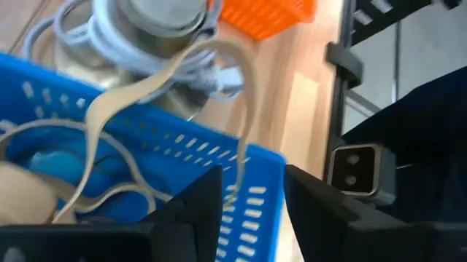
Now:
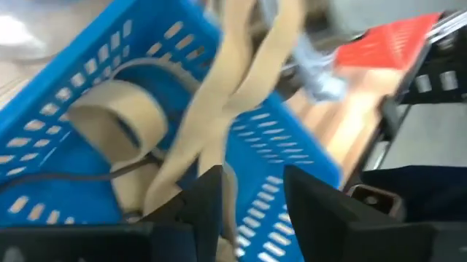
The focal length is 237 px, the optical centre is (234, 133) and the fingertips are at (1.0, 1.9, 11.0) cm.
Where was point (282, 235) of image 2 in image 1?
[251, 233]
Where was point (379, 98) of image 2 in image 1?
[324, 51]
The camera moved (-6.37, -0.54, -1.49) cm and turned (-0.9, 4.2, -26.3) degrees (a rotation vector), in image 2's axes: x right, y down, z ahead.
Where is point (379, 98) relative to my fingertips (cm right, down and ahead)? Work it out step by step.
In image 1: (324, 51)
Lens distortion: small
With the camera's turn undone = (324, 51) rotated by (0.9, -4.2, 26.3) degrees = (332, 93)
Shift in x = 332 - 379 = -47 px
Pixels from centre = 332 - 234 = 98 px
Depth = (focal length × move right - pixels from centre × move ahead) / shift = (237 × (-6.37) - 98 × (-1.49)) / (-47) = (-1509.69 - (-146.02)) / (-47) = -1363.67 / (-47) = 29.0 cm
Right of the camera ≈ 18.0 cm
Down from the camera ≈ -4.3 cm
From the fingertips = (right, down, depth) - fingertips = (18.0, -4.3, 29.0) - (1.0, 1.9, 11.0) = (17.0, -6.2, 18.0) cm
Would the fingertips close on that exact spot? no
